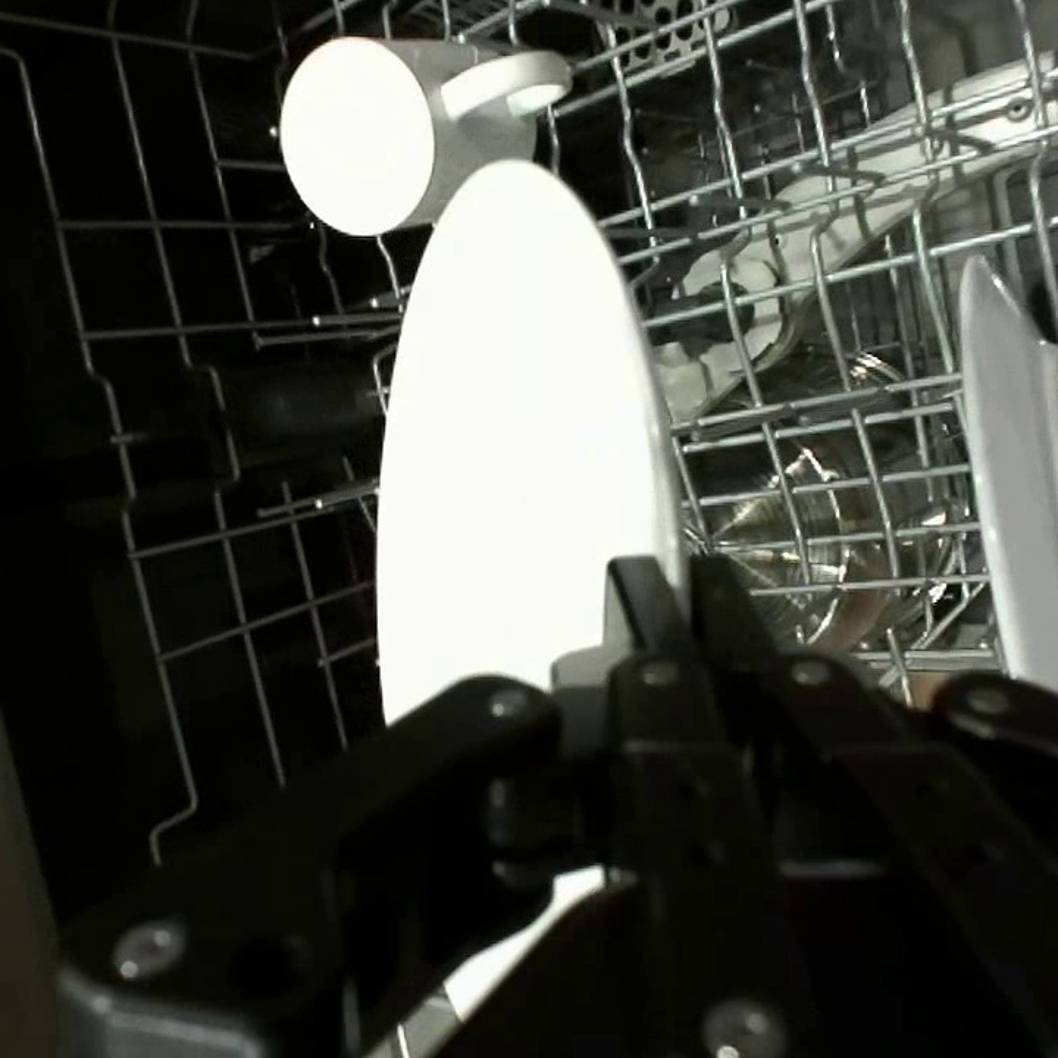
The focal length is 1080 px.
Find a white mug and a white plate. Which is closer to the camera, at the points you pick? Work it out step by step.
White mug: pixel (410, 112), depth ≈ 45.4 cm
White plate: pixel (520, 369), depth ≈ 26.1 cm
Depths: 26.1 < 45.4
Closer: white plate
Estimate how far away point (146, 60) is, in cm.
59.5
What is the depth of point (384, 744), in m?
0.114
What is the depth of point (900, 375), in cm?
46.4
